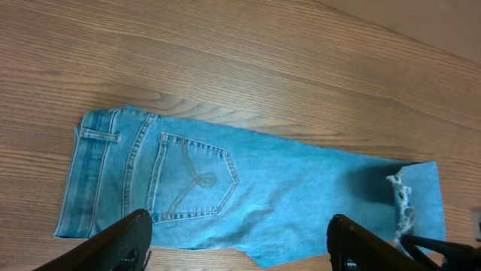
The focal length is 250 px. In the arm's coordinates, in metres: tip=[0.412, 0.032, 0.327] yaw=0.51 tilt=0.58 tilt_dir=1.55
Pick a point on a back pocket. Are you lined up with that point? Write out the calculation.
Back pocket: at (194, 181)
Going straight down, the gripper lands at: (179, 162)
Gap right in the image ~ 0.025 m
Gap up in the image ~ -0.033 m
Image right, in the arm's axes = (cos(yaw), sin(yaw)) = (cos(0.51), sin(0.51)) = (0.873, 0.488)
Image up, in the arm's axes = (-sin(yaw), cos(yaw)) = (-0.488, 0.873)
Move = gap right * image right + gap up * image up = 0.025 * (0.873, 0.488) + (-0.033) * (-0.488, 0.873) = (0.038, -0.017) m
Goal = tip + move = (0.412, 0.032) + (0.038, -0.017) = (0.450, 0.015) m
Distance to move = sqrt(0.038**2 + (-0.017)**2) = 0.042 m
Lined up (within 0.02 m)? 0.042 >= 0.02, so no
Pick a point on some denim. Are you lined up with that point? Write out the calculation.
Denim: at (243, 189)
Going straight down, the gripper lands at: (179, 162)
Gap right in the image ~ 0.114 m
Gap up in the image ~ -0.051 m
Image right, in the arm's axes = (cos(yaw), sin(yaw)) = (cos(0.51), sin(0.51)) = (0.873, 0.488)
Image up, in the arm's axes = (-sin(yaw), cos(yaw)) = (-0.488, 0.873)
Move = gap right * image right + gap up * image up = 0.114 * (0.873, 0.488) + (-0.051) * (-0.488, 0.873) = (0.124, 0.011) m
Goal = tip + move = (0.412, 0.032) + (0.124, 0.011) = (0.536, 0.043) m
Distance to move = sqrt(0.124**2 + 0.011**2) = 0.124 m
Lined up (within 0.02 m)? 0.124 >= 0.02, so no
